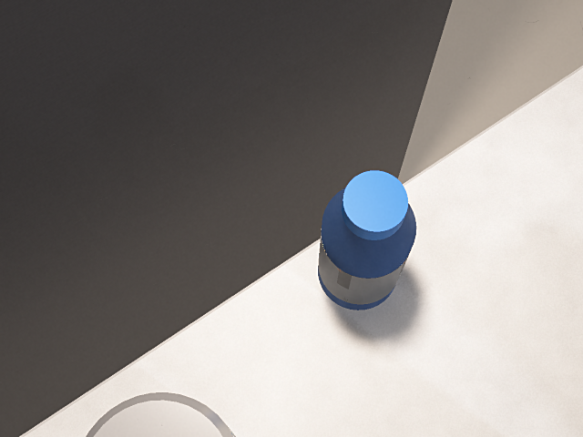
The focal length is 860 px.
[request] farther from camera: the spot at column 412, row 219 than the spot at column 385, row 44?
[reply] no
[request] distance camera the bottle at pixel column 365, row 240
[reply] 0.405 m
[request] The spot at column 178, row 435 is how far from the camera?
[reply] 0.371 m
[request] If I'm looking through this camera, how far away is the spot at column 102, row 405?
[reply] 0.484 m
